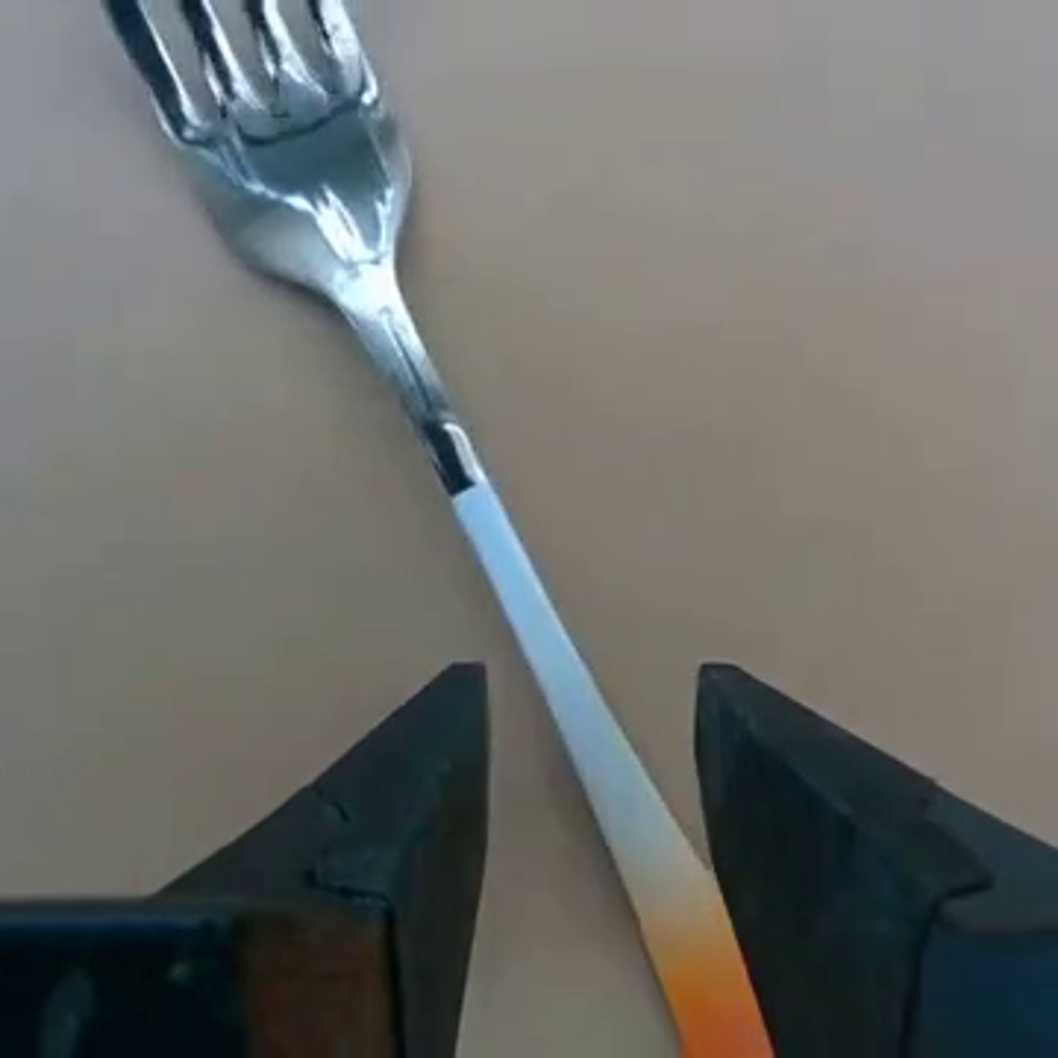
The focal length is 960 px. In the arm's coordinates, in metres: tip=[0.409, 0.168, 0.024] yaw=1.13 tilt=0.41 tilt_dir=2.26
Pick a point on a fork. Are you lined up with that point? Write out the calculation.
Fork: pixel (330, 227)
Spot straight below the gripper: (535, 668)
Offset right in the image ≈ -0.030 m
Offset up in the image ≈ 0.063 m
Image right, in the arm's axes = (cos(yaw), sin(yaw)) = (cos(1.13), sin(1.13)) = (0.427, 0.904)
Image up, in the arm's axes = (-sin(yaw), cos(yaw)) = (-0.904, 0.427)
Move = offset right × image right + offset up × image up = -0.030 × (0.427, 0.904) + 0.063 × (-0.904, 0.427) = (-0.070, 0.000) m
Target = tip + move = (0.409, 0.168) + (-0.070, 0.000) = (0.339, 0.168) m
Length of the move = √((-0.070)² + 0.000²) = 0.070 m
Lined up (within 0.02 m)? 0.070 ≥ 0.02, so no
